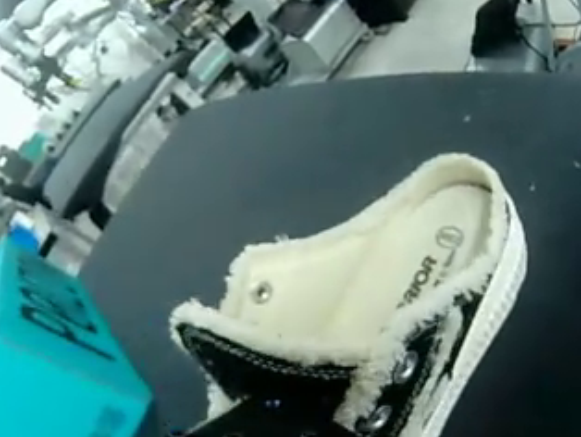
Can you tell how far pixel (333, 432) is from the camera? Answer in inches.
3.3 inches.
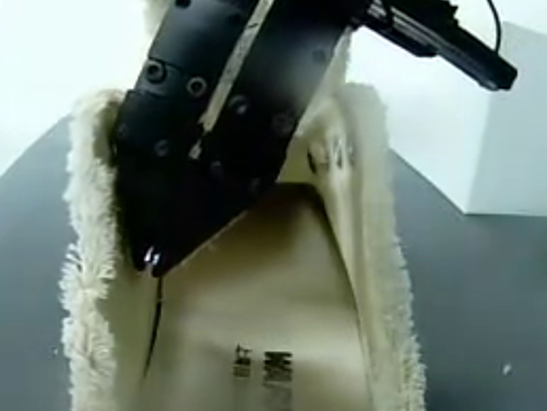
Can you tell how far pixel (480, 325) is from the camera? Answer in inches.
7.5 inches.
